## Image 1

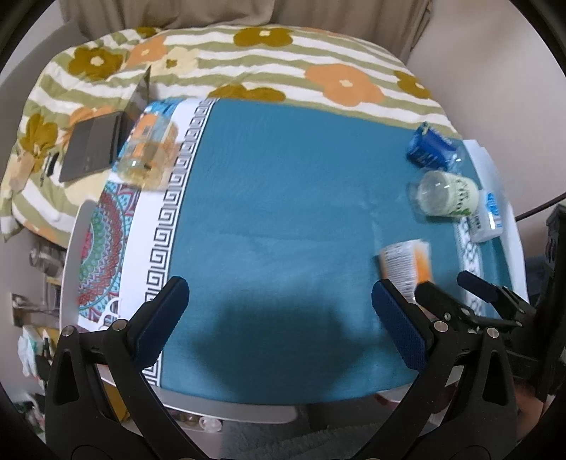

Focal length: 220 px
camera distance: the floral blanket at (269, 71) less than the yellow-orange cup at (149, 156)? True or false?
false
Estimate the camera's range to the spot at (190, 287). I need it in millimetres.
201 mm
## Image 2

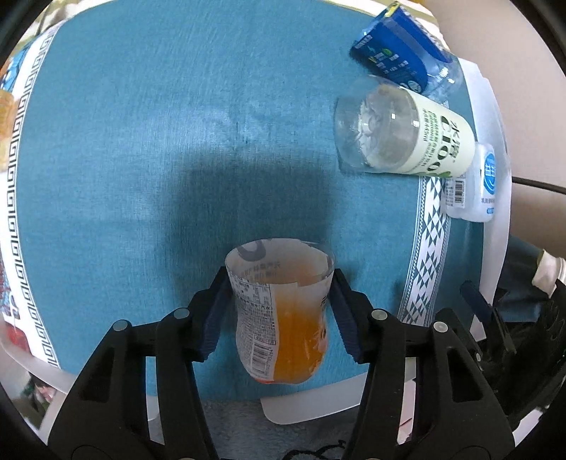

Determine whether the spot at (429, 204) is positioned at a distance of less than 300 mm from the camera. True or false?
true
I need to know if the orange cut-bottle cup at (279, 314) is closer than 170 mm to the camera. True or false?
true
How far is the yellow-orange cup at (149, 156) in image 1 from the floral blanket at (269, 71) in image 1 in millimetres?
618 mm
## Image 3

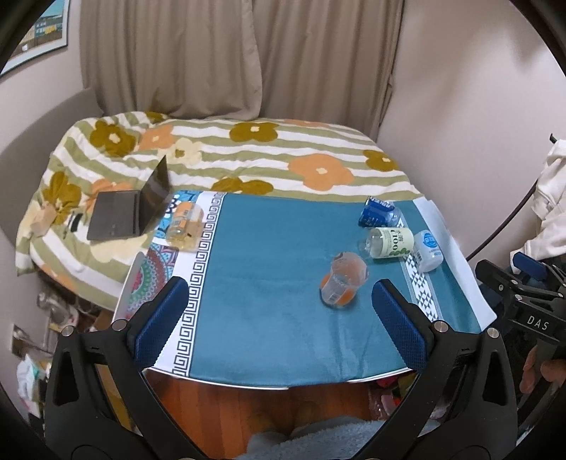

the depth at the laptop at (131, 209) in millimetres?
692 mm
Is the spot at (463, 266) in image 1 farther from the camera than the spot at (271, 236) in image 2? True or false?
true
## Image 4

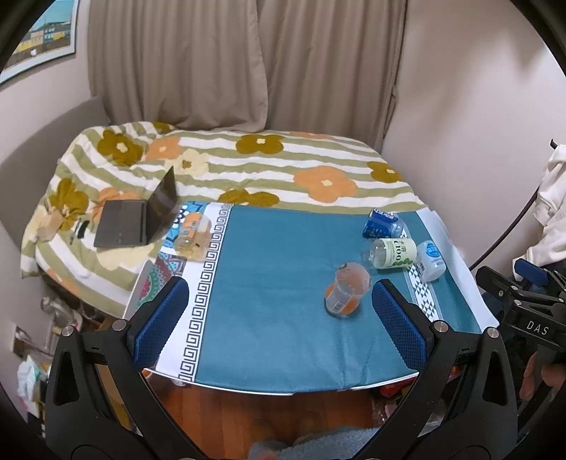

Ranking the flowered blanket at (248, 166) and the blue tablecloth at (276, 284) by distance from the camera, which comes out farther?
the flowered blanket
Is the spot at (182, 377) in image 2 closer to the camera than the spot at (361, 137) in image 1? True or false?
true
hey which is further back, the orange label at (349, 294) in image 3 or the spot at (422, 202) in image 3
the spot at (422, 202) in image 3
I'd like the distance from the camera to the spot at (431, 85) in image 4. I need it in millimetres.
854 mm
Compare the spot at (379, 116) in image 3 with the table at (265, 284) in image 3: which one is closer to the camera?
the table at (265, 284) in image 3
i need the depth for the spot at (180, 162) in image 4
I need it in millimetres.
1001 mm
